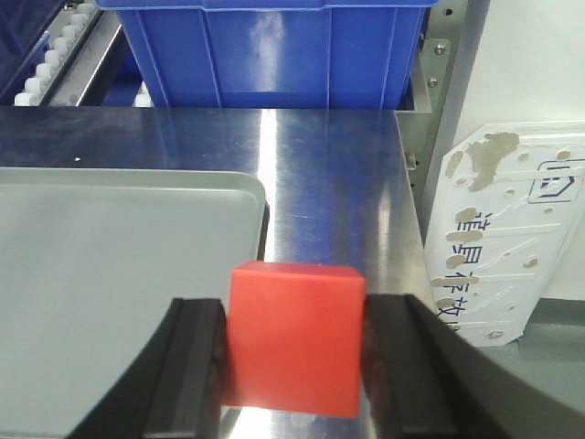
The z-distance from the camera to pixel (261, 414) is 295 millimetres.
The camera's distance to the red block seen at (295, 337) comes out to 105 millimetres.
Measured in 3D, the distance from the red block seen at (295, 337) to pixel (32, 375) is 280 millimetres.
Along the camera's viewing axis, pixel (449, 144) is 828 millimetres out.
